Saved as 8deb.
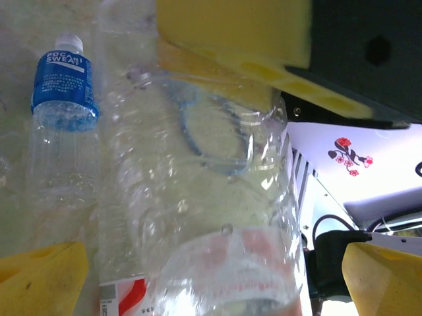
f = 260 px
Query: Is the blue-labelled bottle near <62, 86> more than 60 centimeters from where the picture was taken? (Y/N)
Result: N
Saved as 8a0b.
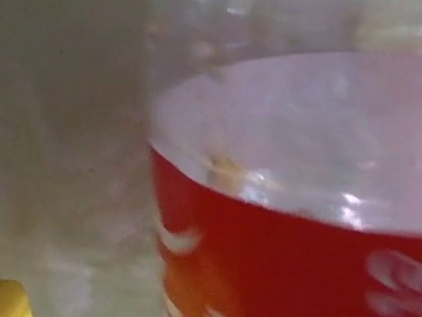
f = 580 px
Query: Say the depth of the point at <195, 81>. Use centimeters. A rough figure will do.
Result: 10
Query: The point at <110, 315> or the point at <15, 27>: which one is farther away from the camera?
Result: point at <110, 315>
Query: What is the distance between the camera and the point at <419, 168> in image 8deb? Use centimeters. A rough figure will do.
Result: 56
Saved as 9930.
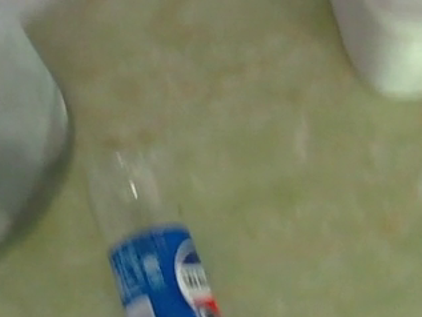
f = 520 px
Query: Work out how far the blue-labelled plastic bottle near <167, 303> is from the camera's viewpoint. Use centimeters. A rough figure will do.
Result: 32
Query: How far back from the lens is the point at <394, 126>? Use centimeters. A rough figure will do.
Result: 40
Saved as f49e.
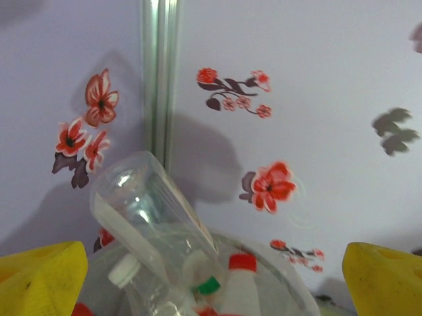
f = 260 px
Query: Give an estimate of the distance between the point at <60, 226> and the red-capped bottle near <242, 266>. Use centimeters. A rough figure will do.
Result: 22
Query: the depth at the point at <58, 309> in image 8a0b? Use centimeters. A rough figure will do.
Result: 12
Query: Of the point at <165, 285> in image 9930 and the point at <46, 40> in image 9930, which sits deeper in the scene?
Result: point at <46, 40> in image 9930
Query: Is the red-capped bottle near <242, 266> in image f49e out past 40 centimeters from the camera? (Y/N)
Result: N
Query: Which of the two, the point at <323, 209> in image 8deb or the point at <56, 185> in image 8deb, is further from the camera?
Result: point at <323, 209> in image 8deb
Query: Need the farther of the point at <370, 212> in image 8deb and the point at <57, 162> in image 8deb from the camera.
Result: point at <370, 212> in image 8deb
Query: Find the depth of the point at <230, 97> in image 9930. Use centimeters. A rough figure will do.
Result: 44
